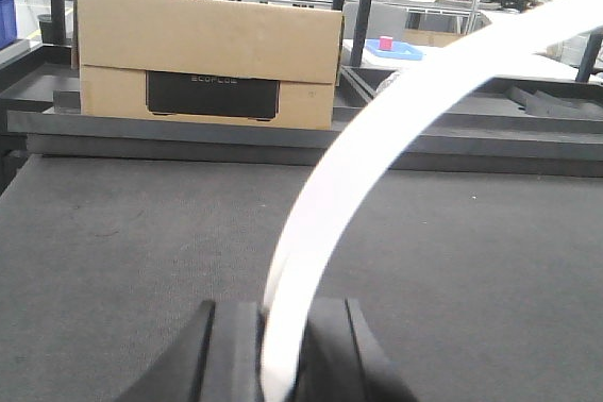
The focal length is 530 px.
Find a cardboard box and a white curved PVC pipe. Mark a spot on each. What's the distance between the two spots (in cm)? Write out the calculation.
Cardboard box: at (183, 59), depth ~ 96.6 cm
White curved PVC pipe: at (424, 91), depth ~ 9.0 cm
Gap across the image ~ 28.3 cm
Depth gap = 96.6 - 9.0 = 87.6 cm
Total distance = sqrt(gap across the image**2 + depth gap**2) = sqrt(28.3**2 + 87.6**2) = 92.1 cm
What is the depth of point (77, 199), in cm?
84.6
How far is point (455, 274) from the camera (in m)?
0.747
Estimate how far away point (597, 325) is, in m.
0.667
